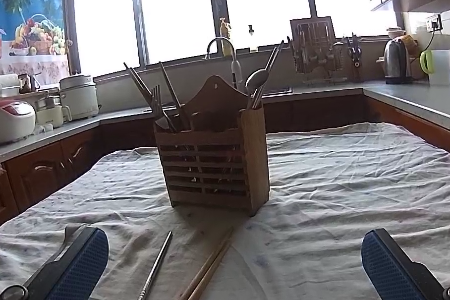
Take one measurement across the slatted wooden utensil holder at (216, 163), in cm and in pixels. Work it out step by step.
Actual span ≈ 18.6 cm
Opposite edges: (205, 81), (216, 206)
Apparent span = √((216 - 205)² + (206 - 81)²) = 125 px
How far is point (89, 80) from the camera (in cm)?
190.7
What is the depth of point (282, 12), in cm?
203.6
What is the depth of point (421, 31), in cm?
159.3
